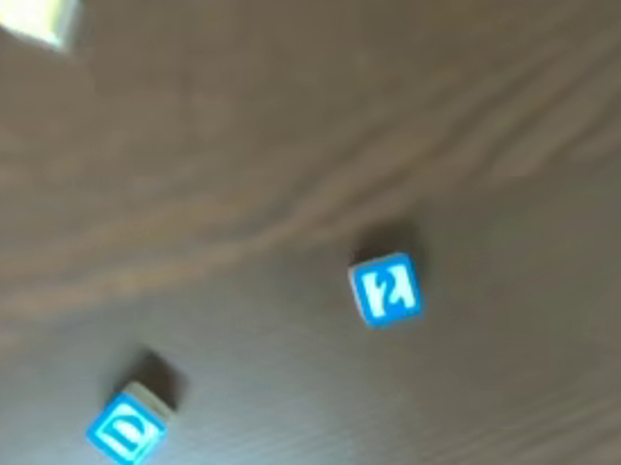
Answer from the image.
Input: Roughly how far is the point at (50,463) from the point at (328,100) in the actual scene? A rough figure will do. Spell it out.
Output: Ten inches.
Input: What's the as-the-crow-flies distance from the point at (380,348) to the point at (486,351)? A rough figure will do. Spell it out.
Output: Two inches.
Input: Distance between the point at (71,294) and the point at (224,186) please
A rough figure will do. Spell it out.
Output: Four inches.
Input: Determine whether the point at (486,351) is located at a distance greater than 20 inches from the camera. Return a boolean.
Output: False
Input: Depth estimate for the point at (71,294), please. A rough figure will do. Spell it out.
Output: Sixteen inches.
